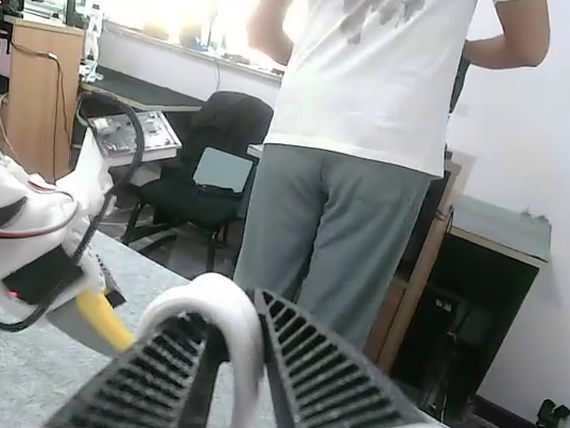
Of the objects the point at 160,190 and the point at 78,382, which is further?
the point at 160,190

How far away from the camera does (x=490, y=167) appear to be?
1620mm

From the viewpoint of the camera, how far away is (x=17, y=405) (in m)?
0.46

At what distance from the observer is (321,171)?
921 millimetres

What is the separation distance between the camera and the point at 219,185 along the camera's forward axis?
1990mm

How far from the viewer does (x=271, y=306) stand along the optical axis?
12.3 centimetres

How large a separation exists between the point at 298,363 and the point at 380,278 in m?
0.89

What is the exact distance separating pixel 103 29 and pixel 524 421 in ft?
8.38

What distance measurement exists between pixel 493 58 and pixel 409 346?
104.1cm

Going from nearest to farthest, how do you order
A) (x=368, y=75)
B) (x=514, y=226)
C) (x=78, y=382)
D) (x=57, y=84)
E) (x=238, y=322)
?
(x=238, y=322)
(x=78, y=382)
(x=368, y=75)
(x=514, y=226)
(x=57, y=84)

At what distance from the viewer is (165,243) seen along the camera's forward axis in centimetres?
217.4

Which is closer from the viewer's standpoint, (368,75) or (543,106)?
(368,75)

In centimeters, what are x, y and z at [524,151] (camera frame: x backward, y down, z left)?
(-156.4, -20.1, -76.8)

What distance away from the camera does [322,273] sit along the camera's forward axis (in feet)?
3.23

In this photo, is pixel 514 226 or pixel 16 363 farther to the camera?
pixel 514 226

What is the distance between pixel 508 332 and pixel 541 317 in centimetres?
11.4

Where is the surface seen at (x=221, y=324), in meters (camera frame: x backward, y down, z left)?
(-0.115, 0.027, 0.015)

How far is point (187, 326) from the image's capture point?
0.377 feet

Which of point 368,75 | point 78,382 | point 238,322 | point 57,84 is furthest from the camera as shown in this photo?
point 57,84

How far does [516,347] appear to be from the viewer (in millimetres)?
1574

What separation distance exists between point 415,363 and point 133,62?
1954 mm

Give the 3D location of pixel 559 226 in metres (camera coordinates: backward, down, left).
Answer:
(-1.508, 0.039, -0.847)

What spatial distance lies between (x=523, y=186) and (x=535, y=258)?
1.221 ft
